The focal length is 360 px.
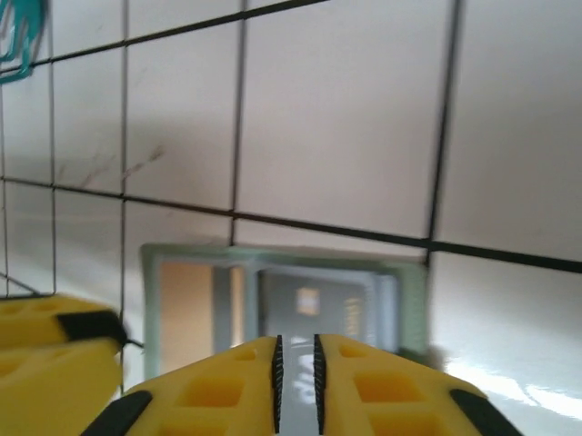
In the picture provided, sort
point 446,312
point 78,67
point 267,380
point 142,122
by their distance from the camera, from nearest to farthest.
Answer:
point 267,380 → point 446,312 → point 142,122 → point 78,67

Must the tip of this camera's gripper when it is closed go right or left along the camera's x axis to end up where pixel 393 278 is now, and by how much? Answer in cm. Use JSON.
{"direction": "right", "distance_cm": 3.8}

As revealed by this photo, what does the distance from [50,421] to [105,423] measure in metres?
0.059

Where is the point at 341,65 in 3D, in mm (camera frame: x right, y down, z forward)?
(22, -66, 152)

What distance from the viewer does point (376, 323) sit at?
147mm

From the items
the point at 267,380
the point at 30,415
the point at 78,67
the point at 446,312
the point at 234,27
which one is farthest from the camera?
the point at 78,67

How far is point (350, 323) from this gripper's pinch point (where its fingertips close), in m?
0.062

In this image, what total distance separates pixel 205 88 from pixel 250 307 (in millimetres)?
119

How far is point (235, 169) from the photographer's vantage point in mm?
187

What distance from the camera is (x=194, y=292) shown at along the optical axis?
7.89 inches

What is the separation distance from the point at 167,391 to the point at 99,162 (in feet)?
0.773

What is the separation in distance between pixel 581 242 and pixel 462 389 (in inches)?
3.25

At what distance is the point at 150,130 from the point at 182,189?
0.152 ft

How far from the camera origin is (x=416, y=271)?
0.461 ft

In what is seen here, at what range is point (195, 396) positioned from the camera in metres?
0.069

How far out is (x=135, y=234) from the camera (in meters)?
0.239

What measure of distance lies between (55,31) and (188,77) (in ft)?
0.520

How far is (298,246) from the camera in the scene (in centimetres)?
17.0

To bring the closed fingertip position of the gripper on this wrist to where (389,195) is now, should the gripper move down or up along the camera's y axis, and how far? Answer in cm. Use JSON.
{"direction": "up", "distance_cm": 4.5}

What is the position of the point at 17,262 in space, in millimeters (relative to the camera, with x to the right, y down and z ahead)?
(-265, 40, 345)

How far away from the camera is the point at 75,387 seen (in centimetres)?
10.3

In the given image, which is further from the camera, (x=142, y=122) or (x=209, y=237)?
(x=142, y=122)

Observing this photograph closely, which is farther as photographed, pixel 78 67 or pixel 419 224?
pixel 78 67

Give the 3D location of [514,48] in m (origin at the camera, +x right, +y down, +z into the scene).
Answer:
(0.074, -0.058, 0.118)

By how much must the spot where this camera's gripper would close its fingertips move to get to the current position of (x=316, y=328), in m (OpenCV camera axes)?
(0.009, 0.013, 0.065)

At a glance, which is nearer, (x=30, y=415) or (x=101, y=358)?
(x=30, y=415)

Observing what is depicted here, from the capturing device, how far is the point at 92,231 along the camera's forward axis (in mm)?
268
